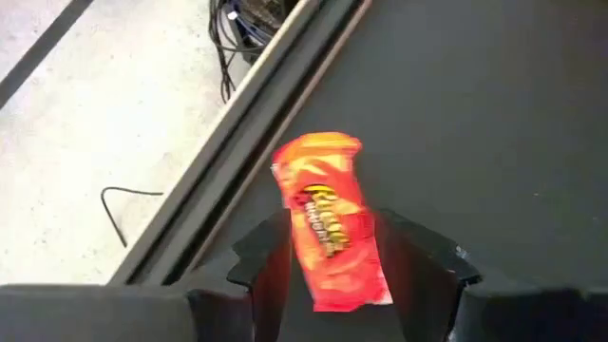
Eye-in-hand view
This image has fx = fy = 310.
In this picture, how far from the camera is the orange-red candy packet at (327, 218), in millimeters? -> approximately 119 mm
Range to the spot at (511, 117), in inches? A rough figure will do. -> approximately 6 in
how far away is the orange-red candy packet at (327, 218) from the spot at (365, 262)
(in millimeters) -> approximately 22 mm
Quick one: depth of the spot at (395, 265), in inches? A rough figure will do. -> approximately 3 in
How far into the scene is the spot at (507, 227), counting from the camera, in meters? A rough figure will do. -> approximately 0.13 m
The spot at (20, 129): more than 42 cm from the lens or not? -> yep
